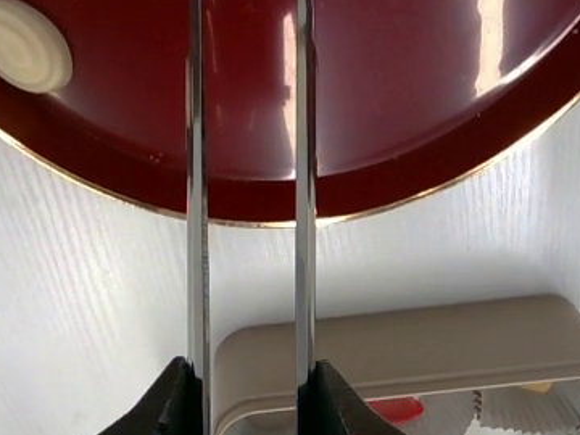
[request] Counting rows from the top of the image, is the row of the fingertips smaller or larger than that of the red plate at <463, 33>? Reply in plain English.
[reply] The row number is larger for the fingertips.
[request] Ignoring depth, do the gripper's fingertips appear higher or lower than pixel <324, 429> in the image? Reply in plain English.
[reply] In the image, the gripper's fingertips appear higher than pixel <324, 429>.
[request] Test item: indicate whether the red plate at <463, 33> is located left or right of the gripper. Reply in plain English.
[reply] The answer is right.
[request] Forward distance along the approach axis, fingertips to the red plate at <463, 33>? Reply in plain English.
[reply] About 0.146 meters, forward only.
